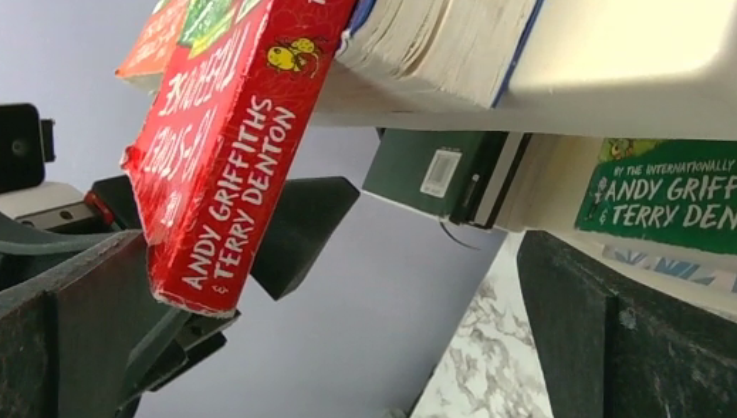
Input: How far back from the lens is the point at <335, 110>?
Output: 6.9 in
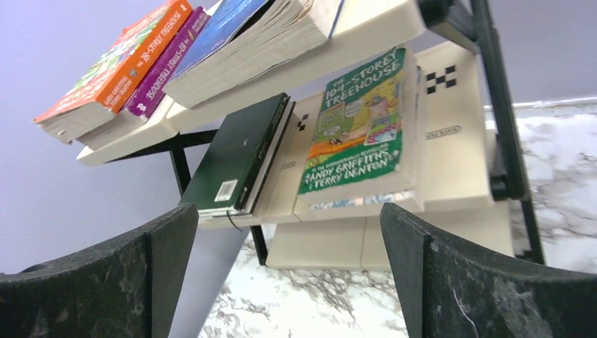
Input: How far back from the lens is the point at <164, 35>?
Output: 14.1 in
